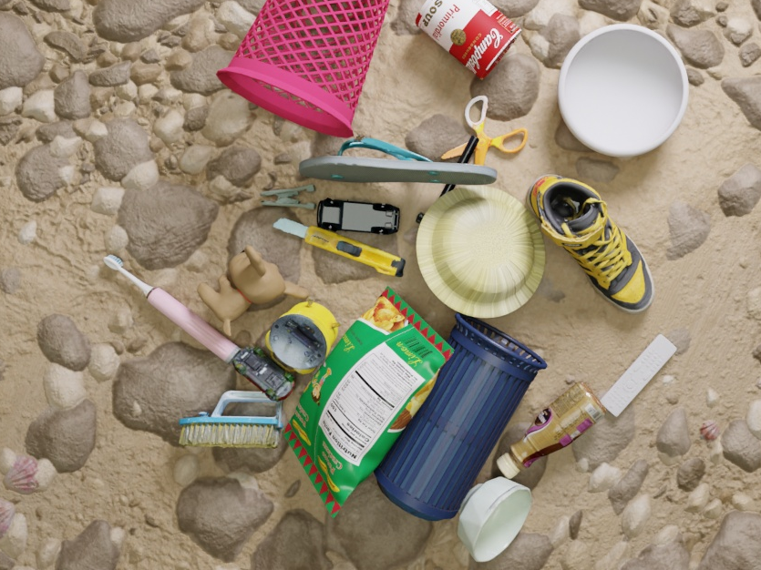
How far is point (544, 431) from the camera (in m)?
1.128
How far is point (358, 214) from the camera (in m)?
1.131
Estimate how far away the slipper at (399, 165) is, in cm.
110.5
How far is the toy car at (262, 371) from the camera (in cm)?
114.0
